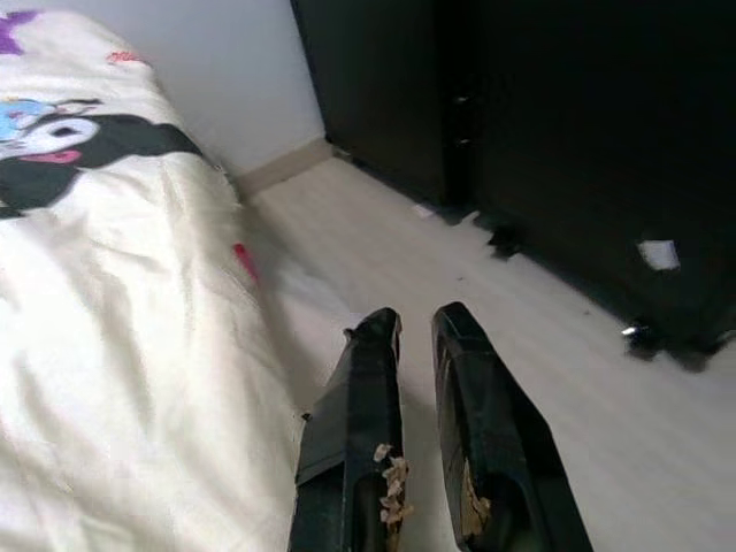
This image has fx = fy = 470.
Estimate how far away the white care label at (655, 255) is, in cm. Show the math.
Real size ≈ 4.3 cm
Endpoints: (642, 255), (677, 255)
Size in the image = 677 - 642 = 35 px
Depth = focal length × real size / size in the image = 470 × 4.3 / 35 = 57.7 cm
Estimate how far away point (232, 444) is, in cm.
23.5
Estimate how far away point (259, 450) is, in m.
0.238
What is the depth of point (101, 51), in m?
0.602
